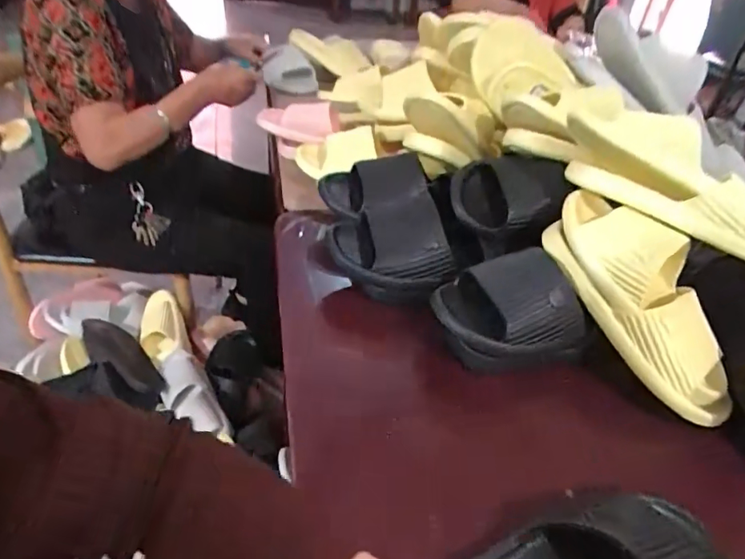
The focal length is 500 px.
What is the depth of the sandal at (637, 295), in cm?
51.6
